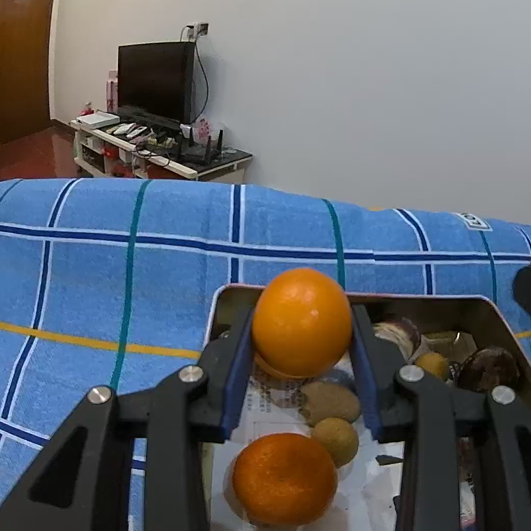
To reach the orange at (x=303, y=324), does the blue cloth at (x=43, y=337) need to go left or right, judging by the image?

right

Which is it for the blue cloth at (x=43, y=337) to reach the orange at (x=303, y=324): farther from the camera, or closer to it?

closer

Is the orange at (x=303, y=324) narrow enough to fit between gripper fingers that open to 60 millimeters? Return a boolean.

True

